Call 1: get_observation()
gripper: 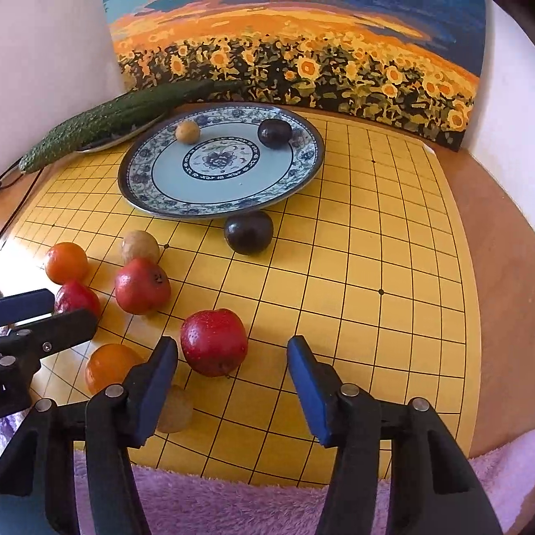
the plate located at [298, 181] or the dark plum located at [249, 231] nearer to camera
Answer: The dark plum
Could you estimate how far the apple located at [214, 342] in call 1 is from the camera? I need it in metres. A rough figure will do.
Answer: 0.10 meters
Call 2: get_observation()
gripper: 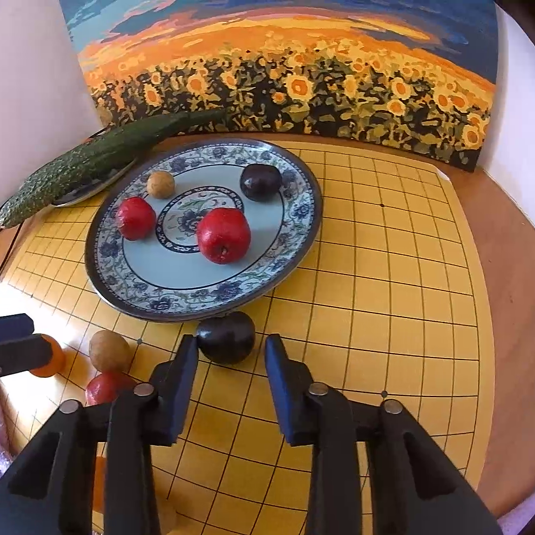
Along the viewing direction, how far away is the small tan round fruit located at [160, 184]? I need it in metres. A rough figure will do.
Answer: 0.18 meters
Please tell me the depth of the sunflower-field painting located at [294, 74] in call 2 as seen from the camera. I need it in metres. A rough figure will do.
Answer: 0.18 meters
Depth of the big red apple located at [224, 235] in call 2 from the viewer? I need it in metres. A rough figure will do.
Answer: 0.13 meters
